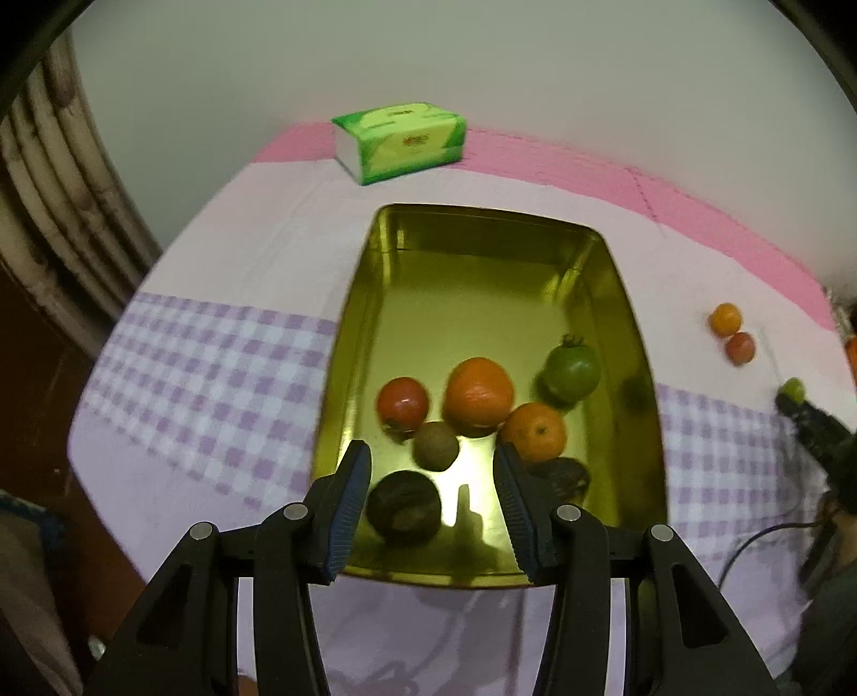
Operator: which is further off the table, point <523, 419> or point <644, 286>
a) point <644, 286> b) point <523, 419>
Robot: b)
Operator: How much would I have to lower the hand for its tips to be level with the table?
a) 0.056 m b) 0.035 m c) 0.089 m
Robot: a)
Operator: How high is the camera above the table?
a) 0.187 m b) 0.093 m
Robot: a)
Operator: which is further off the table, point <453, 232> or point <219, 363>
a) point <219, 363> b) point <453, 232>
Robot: b)
